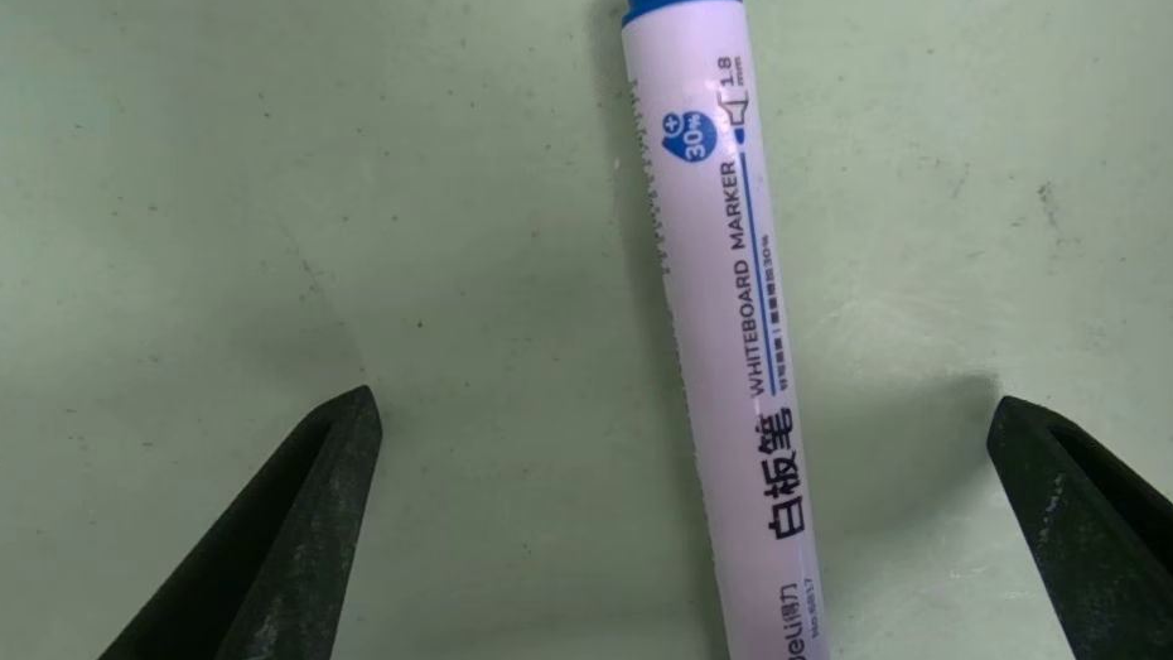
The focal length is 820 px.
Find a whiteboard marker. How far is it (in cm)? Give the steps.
Pixel: (735, 410)
Edges: (695, 449), (800, 432)
Size in pixels = sqrt((800 - 695)**2 + (449 - 432)**2) = 106 px
Actual size ~ 1.5 cm
Distance from the camera = focal length * actual size / size in pixels = 820 * 1.5 / 106 = 11.6 cm
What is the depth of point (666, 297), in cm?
12.2
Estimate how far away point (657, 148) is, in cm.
10.4
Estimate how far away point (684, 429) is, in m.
0.127
